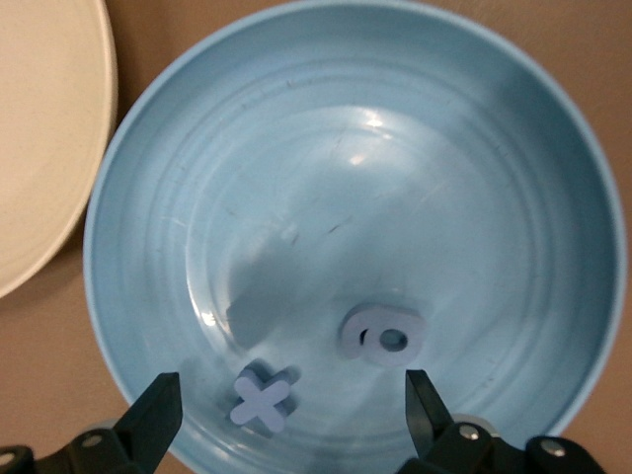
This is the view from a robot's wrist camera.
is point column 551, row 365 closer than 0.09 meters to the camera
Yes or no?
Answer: no
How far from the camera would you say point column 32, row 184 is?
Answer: Somewhere near 16.8 centimeters.
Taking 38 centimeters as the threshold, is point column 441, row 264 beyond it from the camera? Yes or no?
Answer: no
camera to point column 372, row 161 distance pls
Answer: The camera is 15.6 centimeters from point column 372, row 161.
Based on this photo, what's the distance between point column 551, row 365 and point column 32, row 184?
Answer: 23.2 centimeters or so.
